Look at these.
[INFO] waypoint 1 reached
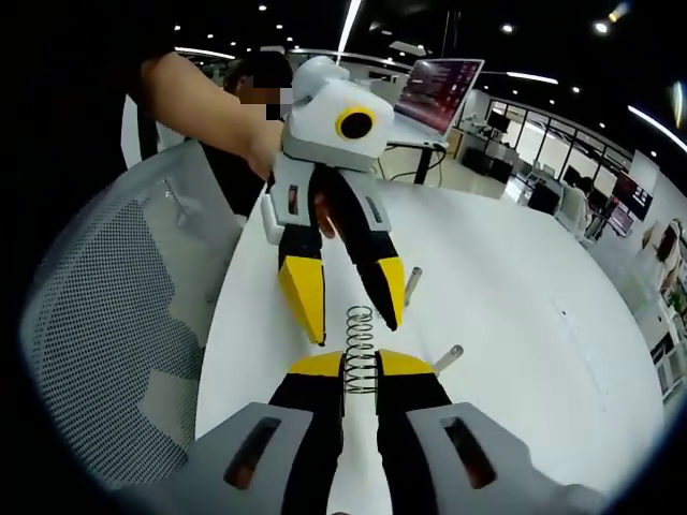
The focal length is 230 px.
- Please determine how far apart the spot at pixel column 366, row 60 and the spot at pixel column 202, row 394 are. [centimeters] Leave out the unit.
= 630.9
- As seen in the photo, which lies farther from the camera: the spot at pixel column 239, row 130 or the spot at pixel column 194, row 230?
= spot at pixel column 194, row 230
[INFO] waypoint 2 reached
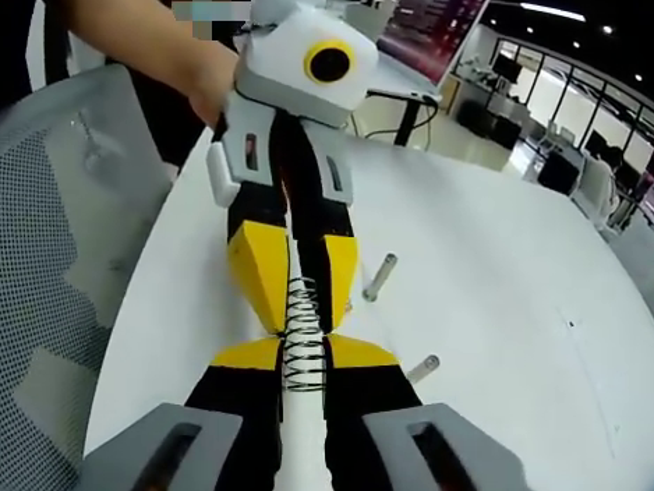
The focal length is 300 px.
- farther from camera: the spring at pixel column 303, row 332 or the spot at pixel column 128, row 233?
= spot at pixel column 128, row 233
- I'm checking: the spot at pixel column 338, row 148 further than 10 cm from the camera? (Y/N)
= Y
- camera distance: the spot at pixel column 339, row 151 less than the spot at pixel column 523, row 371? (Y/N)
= Y
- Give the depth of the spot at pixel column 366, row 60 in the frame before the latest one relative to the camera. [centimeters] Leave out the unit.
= 413.8
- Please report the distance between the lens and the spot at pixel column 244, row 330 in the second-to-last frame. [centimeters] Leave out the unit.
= 21.4
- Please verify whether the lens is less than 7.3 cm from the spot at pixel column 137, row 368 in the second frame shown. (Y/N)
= N
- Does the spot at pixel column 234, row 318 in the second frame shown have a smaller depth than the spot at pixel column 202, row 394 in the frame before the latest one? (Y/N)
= N
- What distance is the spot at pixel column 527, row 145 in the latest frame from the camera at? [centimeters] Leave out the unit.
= 453.0
